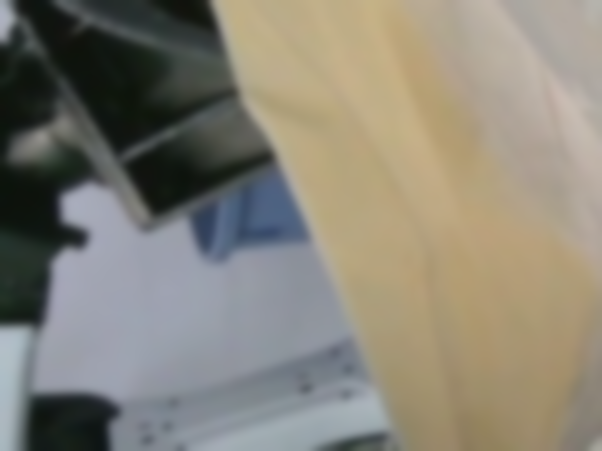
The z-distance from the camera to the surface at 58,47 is 311 mm.
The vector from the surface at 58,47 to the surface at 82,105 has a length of 18 mm.
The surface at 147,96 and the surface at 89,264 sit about 608 mm from each other.
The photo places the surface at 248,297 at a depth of 952 mm.
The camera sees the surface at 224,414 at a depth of 624 mm.
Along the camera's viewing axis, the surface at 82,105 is 312 mm out.
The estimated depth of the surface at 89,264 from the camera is 902 mm.
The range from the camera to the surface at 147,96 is 313 mm.
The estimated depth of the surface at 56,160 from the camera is 406 mm.
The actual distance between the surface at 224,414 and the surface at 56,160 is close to 266 mm.
